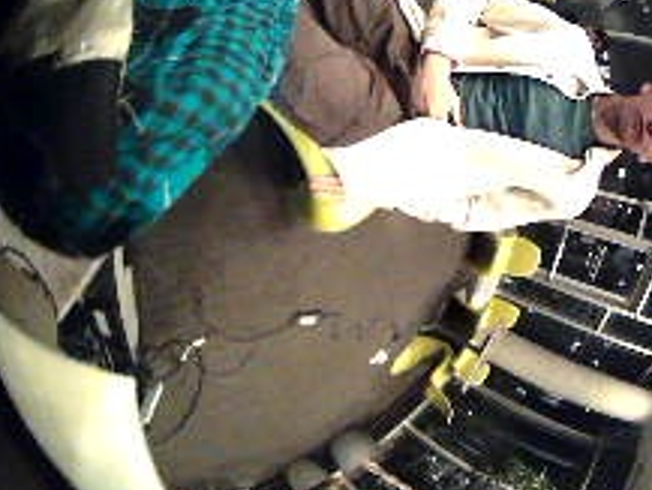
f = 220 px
<question>Distance of the spot at (572, 223) from camera < 3 feet? True or false?</question>
<answer>false</answer>
<question>Give the depth of the spot at (557, 278) relative to the camera.</question>
<answer>6.8 feet</answer>
<question>Can you tell me whether the spot at (283, 347) or the spot at (310, 124) is closer to the camera?</question>
<answer>the spot at (310, 124)</answer>
<question>Does the spot at (425, 359) fall at a range of less than 10 feet from the camera? True or false?</question>
<answer>true</answer>
<question>Say the depth of the spot at (440, 28).</question>
<answer>0.9 feet</answer>
